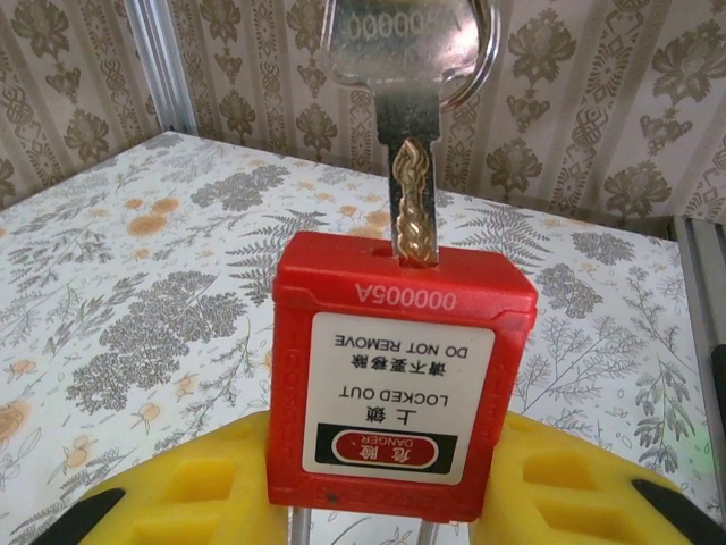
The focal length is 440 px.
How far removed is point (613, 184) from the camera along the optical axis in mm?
510

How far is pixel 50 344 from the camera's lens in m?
0.349

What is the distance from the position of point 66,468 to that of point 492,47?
330mm

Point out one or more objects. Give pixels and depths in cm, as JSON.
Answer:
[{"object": "red padlock", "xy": [399, 375], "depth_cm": 6.7}, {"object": "silver key", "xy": [411, 170], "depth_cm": 6.7}]

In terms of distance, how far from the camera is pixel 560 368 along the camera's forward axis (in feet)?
1.105

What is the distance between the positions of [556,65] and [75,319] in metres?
0.524

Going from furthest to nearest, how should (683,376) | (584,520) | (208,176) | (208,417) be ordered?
1. (208,176)
2. (683,376)
3. (208,417)
4. (584,520)

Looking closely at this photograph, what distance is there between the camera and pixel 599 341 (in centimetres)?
35.9

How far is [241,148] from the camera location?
24.96 inches

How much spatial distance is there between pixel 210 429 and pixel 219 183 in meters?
0.351

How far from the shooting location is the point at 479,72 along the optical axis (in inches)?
2.76

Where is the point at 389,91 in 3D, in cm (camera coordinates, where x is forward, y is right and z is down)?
(6.9, 0.4, -2.8)

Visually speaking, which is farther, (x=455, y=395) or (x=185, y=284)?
(x=185, y=284)

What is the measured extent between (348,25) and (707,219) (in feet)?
1.875

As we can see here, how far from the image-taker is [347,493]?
0.075 metres

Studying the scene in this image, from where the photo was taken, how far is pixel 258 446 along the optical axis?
77mm

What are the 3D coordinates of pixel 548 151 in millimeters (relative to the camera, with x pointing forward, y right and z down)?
(519, 215, -144)

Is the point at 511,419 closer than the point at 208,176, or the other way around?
the point at 511,419
